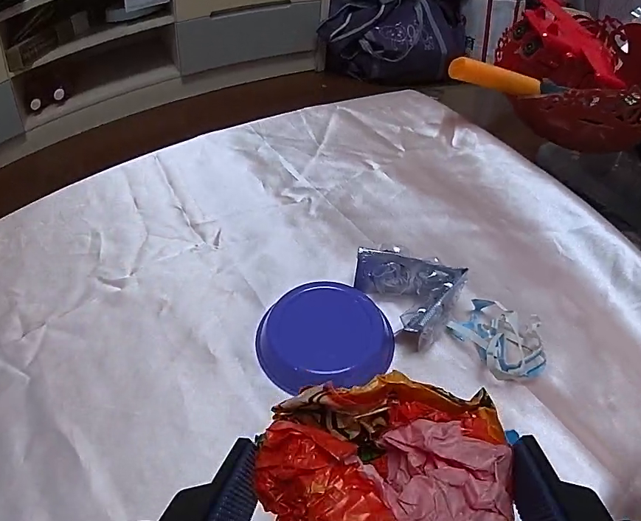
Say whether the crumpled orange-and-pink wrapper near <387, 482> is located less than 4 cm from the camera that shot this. no
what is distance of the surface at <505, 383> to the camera Maybe 23.1 cm.
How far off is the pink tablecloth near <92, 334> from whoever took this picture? I'd say 25.5 cm.
